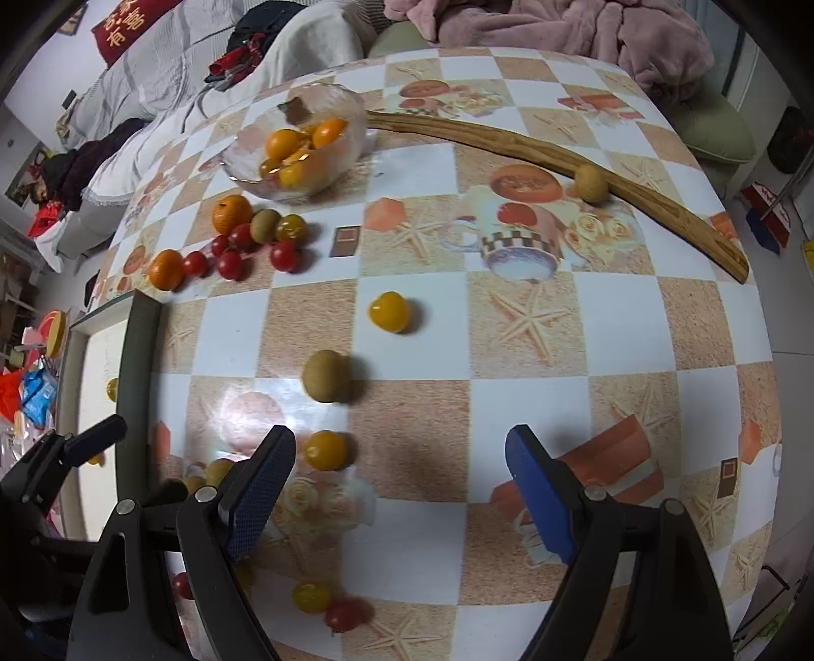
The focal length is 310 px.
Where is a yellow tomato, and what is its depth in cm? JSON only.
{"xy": [325, 449], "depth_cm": 14.9}
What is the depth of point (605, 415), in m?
0.138
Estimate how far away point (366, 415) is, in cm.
16.5
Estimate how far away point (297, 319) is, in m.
0.192
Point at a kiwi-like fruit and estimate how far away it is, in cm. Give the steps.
Pixel: (325, 375)
Edges: (326, 349), (326, 403)
Span in pixels = 403 - 349 = 54 px
Actual span ≈ 2.8 cm
Distance = focal length × actual span / span in pixels = 310 × 2.8 / 54 = 16.1 cm
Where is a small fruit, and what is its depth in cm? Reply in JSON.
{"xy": [590, 183], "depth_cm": 15.7}
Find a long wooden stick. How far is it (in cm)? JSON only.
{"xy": [550, 152], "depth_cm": 18.0}
